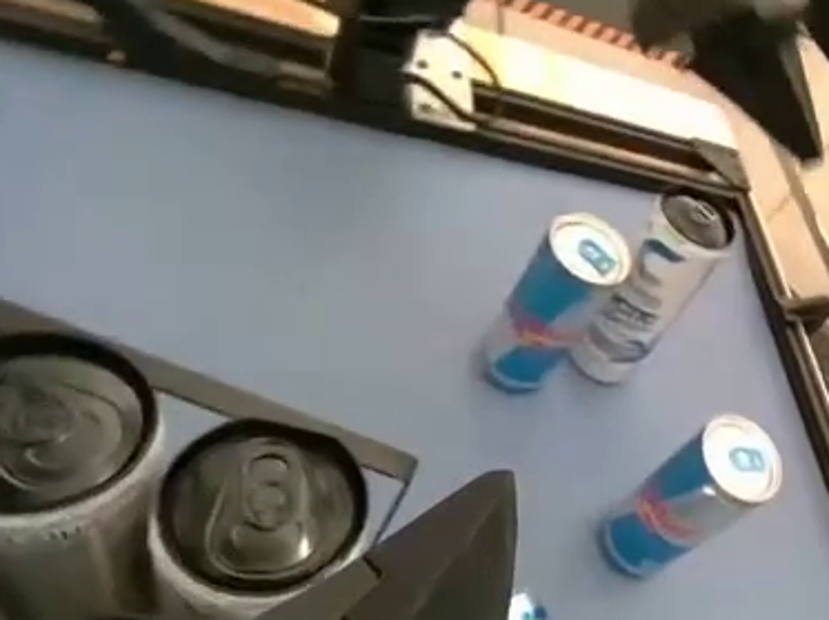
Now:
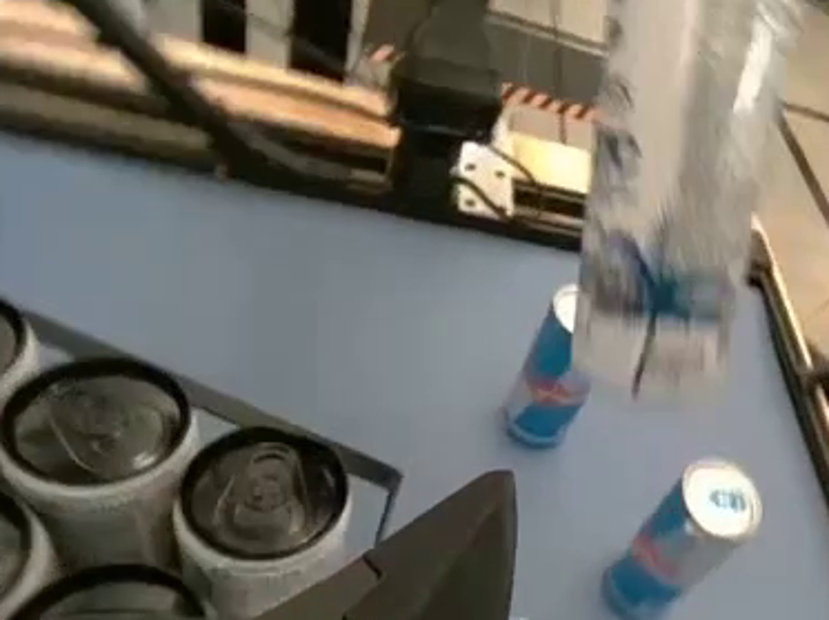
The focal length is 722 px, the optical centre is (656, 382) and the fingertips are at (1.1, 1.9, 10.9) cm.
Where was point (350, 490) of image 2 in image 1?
[371, 493]
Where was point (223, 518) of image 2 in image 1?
[216, 543]
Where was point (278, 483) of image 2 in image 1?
[283, 491]
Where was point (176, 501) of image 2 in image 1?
[152, 523]
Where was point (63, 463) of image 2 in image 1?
out of view
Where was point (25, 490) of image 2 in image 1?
out of view
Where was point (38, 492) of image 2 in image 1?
out of view
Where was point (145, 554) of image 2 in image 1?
[105, 589]
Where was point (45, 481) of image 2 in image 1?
out of view
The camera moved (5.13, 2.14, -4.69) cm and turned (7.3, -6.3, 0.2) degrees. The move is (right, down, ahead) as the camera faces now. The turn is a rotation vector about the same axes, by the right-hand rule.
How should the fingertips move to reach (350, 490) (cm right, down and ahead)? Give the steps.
Same point in image 1: (371, 493)
Lens distortion: small
Corrected for the turn = (371, 493) rotated by (-7.3, 6.3, -0.2) degrees = (453, 585)
Shift in x = 453 − 350 = 103 px
Pixels from centre = 453 − 656 = -203 px
Depth = (focal length × move right − pixels from centre × move ahead) / shift = (722 × 5.13 − (-203) × (-4.69)) / 103 = (3703.86 − 952.07) / 103 = 2751.79 / 103 = 26.7 cm
Right of the camera = (x − centre x) × depth / focal length = (350 − 656) × 26.7 / 722 = -11.3 cm
Down from the camera = (y − centre y) × depth / focal length = (490 − 382) × 26.7 / 722 = 4.0 cm
Offset = (right, down, depth) − fingertips = (-11.3, 4.0, 26.7) − (1.1, 1.9, 10.9) = (-12.4, 2.1, 15.8) cm
Is that point where the fingertips would close? no
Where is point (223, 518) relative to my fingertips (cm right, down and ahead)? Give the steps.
Same point in image 1: (216, 543)
Lens distortion: small
Corrected for the turn = (216, 543) rotated by (-7.3, 6.3, -0.2) degrees = (306, 632)
Shift in y = 632 − 518 = 114 px
Pixels from centre = 632 − 382 = 250 px
Depth = (focal length × move down − pixels from centre × move ahead) / shift = (722 × 2.14 − 250 × (-4.69)) / 114 = (1545.08 − (-1172.5)) / 114 = 2717.58 / 114 = 23.8 cm
Right of the camera ≈ -14.4 cm
Down from the camera ≈ 4.6 cm
Offset = (right, down, depth) − fingertips = (-14.4, 4.6, 23.8) − (1.1, 1.9, 10.9) = (-15.5, 2.7, 12.9) cm
Is that point where the fingertips would close? no
